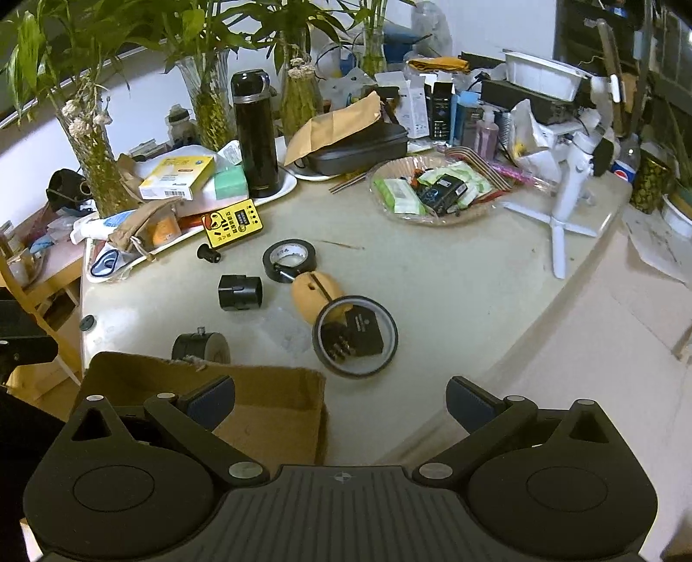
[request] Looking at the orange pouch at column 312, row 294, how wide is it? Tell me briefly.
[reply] Around 5.2 cm across.
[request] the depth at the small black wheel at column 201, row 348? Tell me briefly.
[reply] 27.9 cm, roughly.
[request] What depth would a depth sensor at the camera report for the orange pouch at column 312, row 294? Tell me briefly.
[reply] 34.9 cm or so.
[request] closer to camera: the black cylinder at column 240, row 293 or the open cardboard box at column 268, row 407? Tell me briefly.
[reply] That's the open cardboard box.
